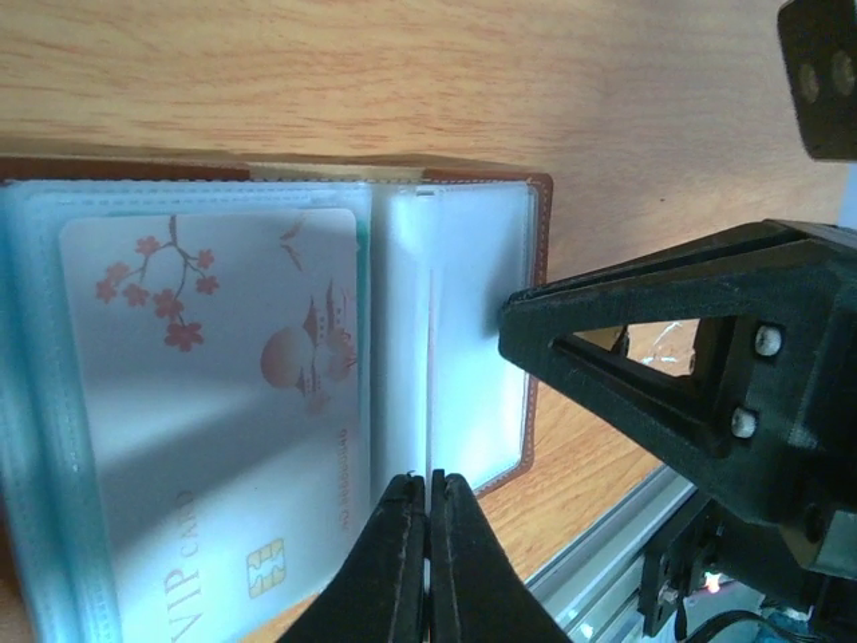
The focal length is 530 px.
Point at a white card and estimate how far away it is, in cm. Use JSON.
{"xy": [216, 320], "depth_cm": 9.2}
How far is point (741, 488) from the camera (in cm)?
12.5
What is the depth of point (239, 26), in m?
0.096
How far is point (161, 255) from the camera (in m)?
0.084
